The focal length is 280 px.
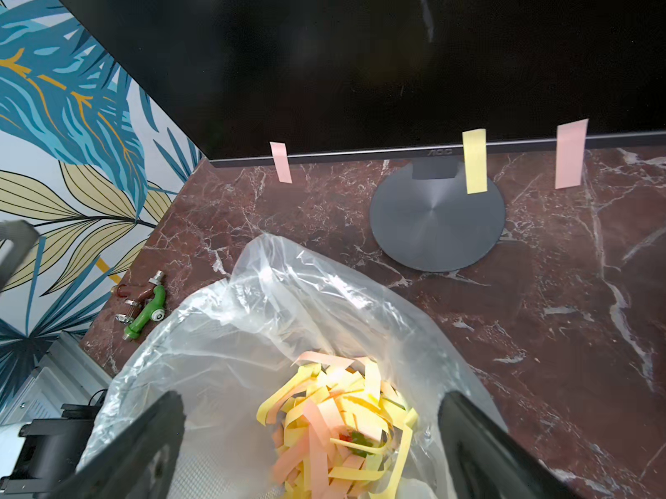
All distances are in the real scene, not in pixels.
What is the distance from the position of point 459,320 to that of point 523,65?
287mm

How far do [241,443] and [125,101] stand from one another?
656 millimetres

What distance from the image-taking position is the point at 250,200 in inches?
23.35

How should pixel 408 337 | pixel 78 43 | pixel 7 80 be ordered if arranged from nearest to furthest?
pixel 408 337 < pixel 7 80 < pixel 78 43

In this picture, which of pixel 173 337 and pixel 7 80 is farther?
pixel 7 80

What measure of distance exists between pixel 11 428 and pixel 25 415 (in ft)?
1.022

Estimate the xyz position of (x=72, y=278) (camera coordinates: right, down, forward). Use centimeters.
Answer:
(-56.0, 5.8, 55.4)

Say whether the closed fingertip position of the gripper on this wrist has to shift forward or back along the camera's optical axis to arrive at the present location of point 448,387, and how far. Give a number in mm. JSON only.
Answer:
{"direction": "forward", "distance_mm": 40}

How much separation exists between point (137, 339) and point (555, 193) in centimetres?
74.7

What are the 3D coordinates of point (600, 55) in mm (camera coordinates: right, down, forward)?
(180, -123, 205)

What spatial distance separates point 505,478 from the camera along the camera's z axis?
7.0 centimetres

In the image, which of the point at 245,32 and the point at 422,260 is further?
the point at 422,260

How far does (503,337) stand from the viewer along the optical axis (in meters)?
0.383

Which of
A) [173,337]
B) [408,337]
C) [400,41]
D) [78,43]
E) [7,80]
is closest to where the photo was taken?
[408,337]

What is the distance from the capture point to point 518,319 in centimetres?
38.7

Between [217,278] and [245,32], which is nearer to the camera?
[245,32]

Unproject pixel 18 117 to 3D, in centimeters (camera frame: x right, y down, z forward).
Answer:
(-53.0, -20.6, 42.2)

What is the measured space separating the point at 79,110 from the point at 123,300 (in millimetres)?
358

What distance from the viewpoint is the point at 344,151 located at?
335 mm

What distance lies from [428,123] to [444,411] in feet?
0.824

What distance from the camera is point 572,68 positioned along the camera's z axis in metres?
0.215

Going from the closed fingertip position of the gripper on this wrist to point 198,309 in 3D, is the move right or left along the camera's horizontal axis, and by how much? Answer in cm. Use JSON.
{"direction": "left", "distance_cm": 8.7}

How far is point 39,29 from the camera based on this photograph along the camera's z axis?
0.420m

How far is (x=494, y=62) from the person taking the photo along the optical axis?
0.219m

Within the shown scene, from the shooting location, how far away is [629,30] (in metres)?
0.190

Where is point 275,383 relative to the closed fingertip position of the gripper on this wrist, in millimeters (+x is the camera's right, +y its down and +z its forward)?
(-62, 97, 231)

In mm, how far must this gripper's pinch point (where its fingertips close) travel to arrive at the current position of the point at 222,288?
117
